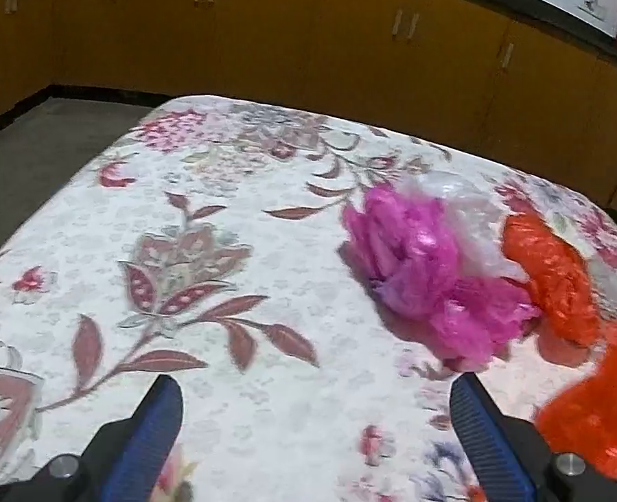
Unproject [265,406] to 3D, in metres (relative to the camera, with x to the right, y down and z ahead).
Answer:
(-0.019, 0.068, 0.174)

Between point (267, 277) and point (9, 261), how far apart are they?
0.160 meters

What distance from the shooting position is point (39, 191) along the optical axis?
1097 millimetres

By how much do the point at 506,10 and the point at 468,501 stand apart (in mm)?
1631

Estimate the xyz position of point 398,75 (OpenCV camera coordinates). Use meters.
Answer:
(0.336, -0.669, 1.477)

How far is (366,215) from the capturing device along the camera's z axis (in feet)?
0.772

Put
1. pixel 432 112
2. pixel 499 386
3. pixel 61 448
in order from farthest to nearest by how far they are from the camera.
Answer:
pixel 432 112 → pixel 499 386 → pixel 61 448

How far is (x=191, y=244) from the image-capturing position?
0.251 metres

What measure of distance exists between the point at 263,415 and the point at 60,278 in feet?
0.451

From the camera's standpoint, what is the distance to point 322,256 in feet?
0.868

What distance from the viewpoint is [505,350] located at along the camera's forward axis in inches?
8.90

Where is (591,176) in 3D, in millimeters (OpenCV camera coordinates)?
(1272, -353, 1571)

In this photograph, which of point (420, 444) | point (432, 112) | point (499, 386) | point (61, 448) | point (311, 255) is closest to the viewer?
point (61, 448)

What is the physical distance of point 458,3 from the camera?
1272 millimetres

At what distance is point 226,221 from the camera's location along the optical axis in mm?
275

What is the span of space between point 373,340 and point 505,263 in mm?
86

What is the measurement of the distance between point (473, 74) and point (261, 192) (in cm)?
144.1

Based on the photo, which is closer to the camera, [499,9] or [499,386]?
[499,386]

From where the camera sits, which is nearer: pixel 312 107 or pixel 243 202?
pixel 243 202

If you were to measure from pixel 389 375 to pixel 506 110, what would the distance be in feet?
5.290

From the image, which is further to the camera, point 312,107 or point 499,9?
point 312,107

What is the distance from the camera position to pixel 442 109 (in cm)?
153.2

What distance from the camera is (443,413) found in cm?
18.6
